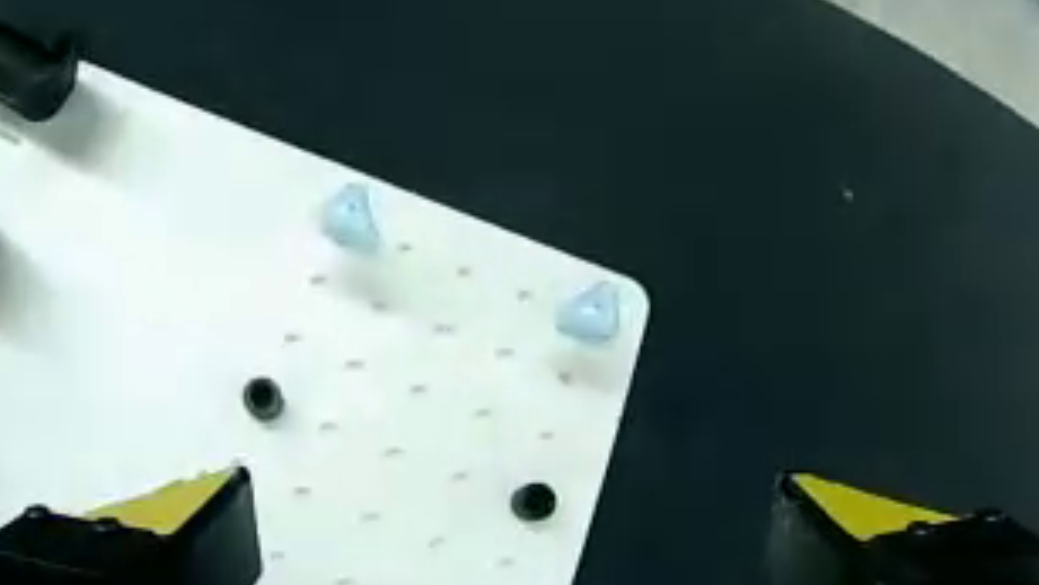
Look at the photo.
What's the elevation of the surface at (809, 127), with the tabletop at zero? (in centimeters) About 0.0 centimeters
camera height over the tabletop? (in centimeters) About 21.2 centimeters
